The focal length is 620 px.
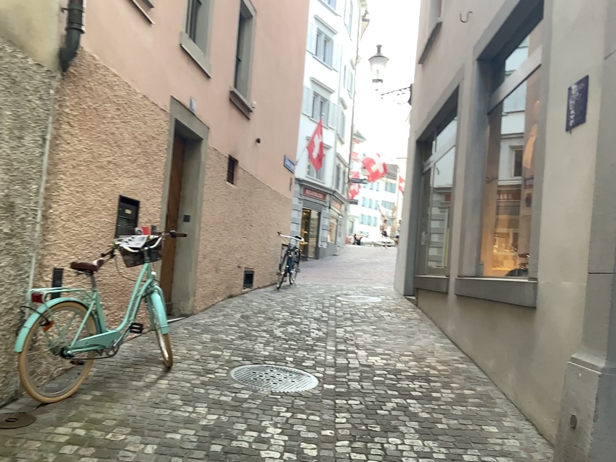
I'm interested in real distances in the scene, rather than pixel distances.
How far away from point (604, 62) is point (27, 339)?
12.5ft

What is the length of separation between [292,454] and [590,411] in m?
1.50

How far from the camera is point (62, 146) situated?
4169mm

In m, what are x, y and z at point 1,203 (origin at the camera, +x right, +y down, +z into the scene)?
(-1.79, -0.16, 3.52)

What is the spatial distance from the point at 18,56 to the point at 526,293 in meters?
3.69

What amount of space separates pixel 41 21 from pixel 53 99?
1.61 feet

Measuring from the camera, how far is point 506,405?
434 cm

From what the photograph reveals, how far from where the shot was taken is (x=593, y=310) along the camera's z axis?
10.5 ft

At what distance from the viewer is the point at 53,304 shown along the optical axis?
3832 mm

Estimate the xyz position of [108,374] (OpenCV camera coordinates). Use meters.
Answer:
(-1.48, 1.06, 4.48)

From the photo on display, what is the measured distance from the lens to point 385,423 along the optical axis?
12.8 feet

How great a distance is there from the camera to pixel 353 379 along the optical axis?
4878 millimetres

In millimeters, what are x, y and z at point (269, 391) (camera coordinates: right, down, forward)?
(-276, 1156, 4417)

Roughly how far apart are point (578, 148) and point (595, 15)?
76 centimetres

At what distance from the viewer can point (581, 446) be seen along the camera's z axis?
3021 millimetres

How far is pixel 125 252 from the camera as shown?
467 centimetres

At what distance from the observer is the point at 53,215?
13.6 ft
